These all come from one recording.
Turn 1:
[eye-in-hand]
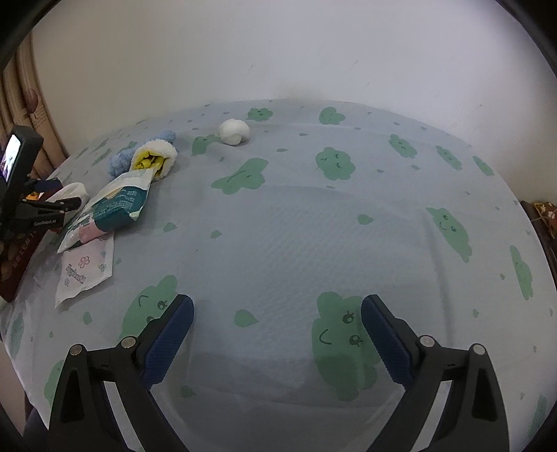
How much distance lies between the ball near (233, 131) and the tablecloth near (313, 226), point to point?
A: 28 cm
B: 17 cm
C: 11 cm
B
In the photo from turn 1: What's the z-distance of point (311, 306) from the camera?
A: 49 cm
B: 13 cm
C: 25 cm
B
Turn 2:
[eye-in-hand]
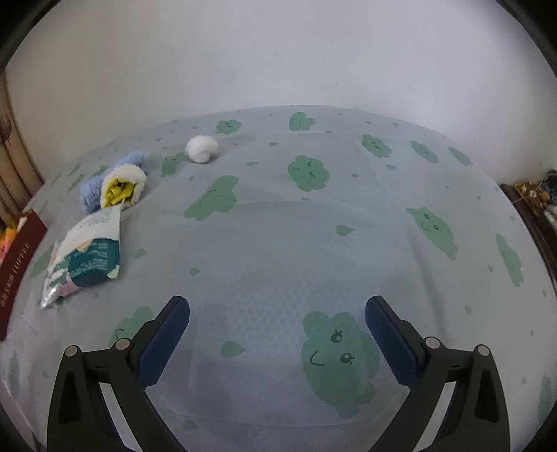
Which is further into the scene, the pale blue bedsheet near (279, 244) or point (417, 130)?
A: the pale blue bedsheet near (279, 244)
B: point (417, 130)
B
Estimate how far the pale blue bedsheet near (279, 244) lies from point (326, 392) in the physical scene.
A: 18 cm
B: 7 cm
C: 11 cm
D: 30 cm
C
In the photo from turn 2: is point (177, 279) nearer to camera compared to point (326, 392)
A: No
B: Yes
A
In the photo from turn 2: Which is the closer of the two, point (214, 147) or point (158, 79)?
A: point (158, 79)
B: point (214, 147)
B
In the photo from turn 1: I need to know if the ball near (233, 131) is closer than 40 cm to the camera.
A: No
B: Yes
B
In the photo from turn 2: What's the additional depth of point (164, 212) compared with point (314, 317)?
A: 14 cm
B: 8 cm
B
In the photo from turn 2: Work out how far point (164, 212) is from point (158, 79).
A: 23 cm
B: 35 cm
B
